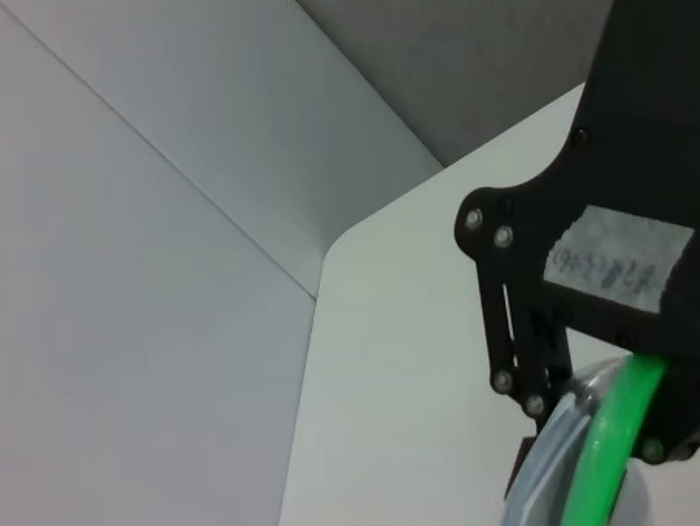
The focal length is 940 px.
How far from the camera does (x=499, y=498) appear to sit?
0.463 m

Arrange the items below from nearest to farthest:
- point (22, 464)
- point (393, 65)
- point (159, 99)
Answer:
point (22, 464) → point (159, 99) → point (393, 65)

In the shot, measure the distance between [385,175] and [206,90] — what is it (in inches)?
10.30

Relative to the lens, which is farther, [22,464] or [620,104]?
[22,464]

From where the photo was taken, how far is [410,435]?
54.4cm

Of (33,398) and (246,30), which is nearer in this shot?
(33,398)

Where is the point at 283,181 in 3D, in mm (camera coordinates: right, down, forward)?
(-55, -68, 781)

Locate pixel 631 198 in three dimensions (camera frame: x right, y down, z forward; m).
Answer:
(0.055, -0.013, 0.189)

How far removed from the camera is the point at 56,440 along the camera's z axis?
474 mm

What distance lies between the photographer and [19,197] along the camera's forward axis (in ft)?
1.733

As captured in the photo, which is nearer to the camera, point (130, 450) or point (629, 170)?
point (629, 170)

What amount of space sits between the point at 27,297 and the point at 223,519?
16.9cm

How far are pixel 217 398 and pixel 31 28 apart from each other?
26.9cm

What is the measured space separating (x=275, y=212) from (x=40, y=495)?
34.2 cm

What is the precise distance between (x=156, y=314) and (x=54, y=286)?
7.6cm

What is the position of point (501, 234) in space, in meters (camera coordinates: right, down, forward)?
(0.032, -0.006, 0.204)

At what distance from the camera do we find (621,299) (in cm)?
18.8

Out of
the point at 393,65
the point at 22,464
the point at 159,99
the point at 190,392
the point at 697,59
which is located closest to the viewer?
the point at 697,59

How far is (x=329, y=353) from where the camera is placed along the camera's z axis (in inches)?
26.32

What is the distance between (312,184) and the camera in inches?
32.22

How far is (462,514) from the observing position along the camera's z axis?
0.475 m

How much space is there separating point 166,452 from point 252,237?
0.698 ft

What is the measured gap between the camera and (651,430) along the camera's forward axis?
0.630 ft
